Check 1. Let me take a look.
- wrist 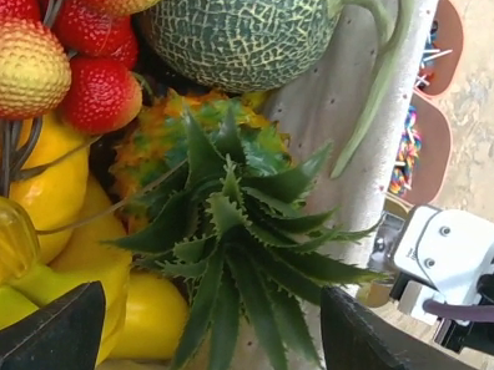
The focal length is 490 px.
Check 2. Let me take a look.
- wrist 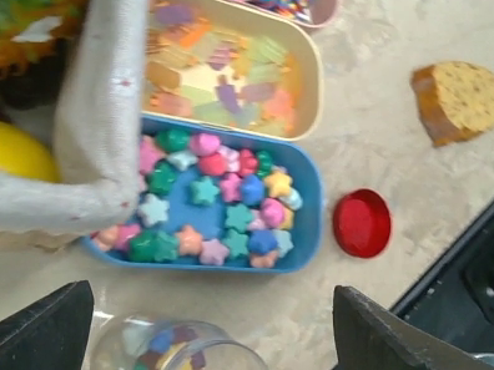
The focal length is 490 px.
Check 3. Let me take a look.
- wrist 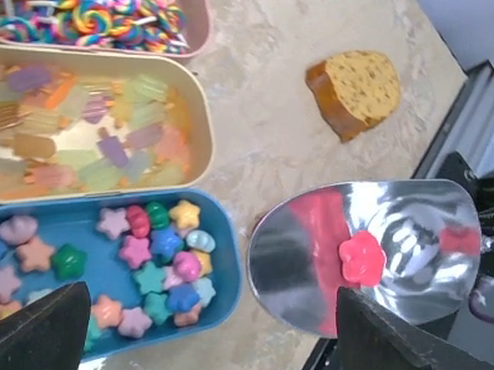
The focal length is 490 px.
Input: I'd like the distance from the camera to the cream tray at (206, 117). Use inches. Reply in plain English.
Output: 15.0 in.
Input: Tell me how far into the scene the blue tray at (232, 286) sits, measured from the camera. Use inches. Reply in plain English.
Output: Its depth is about 14.4 in.
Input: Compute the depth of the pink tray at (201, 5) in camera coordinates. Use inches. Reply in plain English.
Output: Roughly 16.2 in.
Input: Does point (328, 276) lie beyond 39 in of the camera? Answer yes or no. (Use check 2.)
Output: no
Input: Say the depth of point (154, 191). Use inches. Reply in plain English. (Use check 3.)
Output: 13.4 in from the camera.
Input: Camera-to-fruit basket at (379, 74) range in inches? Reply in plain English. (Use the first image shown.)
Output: The depth is 8.5 in.
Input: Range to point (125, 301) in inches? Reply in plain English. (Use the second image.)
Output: Maybe 13.4 in.
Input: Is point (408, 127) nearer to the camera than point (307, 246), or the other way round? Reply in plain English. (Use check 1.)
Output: Point (307, 246) is nearer the lens.
